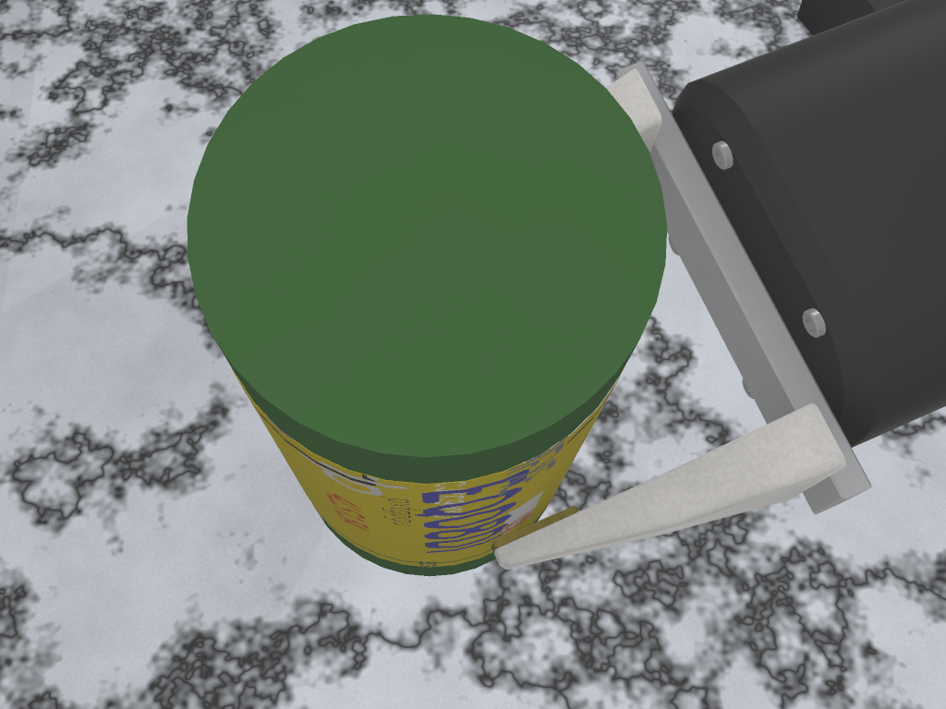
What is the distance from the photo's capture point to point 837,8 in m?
0.51

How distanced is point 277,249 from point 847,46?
4.97 inches

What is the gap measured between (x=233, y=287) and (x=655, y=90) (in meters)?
0.12

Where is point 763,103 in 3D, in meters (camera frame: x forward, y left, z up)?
(0.200, -0.051, 0.044)

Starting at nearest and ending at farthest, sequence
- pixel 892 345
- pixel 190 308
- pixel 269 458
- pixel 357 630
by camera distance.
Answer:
pixel 892 345 → pixel 357 630 → pixel 269 458 → pixel 190 308

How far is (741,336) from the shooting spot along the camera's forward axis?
0.21 m

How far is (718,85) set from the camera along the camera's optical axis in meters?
0.20

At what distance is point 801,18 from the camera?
0.54 metres

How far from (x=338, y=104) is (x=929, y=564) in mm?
327

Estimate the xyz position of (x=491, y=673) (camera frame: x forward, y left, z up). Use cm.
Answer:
(37.3, -0.6, -10.4)

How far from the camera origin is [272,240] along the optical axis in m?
0.13

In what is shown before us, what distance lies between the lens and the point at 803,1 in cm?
53.4

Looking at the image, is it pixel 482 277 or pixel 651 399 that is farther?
pixel 651 399

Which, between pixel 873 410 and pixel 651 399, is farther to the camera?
pixel 651 399

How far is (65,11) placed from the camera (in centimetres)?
54.6

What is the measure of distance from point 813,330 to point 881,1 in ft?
1.15

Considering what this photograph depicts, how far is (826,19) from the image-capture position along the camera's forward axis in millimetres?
522
